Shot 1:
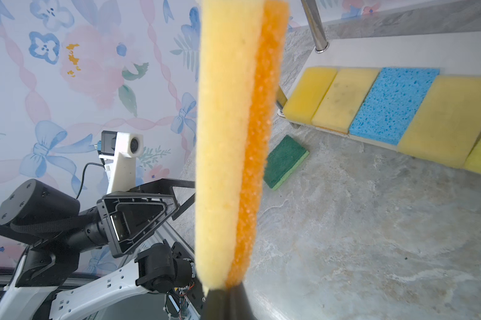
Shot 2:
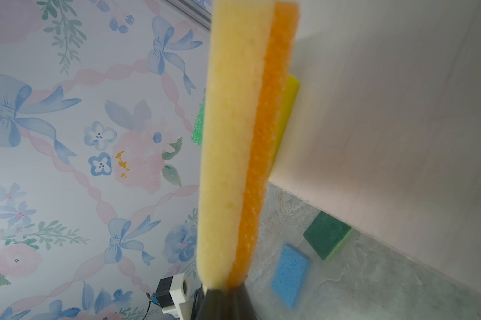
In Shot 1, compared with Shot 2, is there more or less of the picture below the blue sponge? more
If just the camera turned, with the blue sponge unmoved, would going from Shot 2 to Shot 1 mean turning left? yes
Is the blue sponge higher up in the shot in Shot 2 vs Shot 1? no
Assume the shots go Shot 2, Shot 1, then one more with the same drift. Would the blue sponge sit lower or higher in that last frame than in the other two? higher
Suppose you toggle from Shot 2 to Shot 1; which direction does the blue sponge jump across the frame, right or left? right
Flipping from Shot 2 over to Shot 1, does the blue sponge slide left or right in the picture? right
